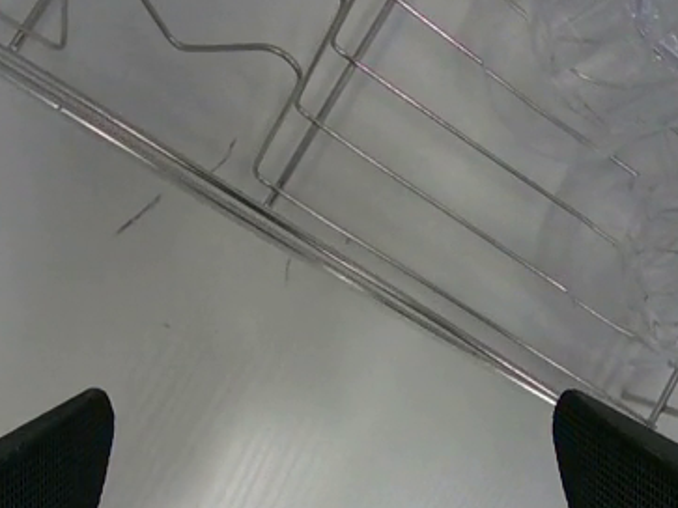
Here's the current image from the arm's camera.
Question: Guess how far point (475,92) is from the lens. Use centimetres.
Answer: approx. 33.2 centimetres

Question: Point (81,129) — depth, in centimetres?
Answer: approx. 30.2 centimetres

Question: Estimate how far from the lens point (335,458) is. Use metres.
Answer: approx. 0.311 metres

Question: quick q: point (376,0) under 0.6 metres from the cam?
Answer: yes

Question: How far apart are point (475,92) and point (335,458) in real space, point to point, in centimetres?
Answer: approx. 17.2 centimetres

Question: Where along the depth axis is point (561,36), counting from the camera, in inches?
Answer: approx. 12.9 inches

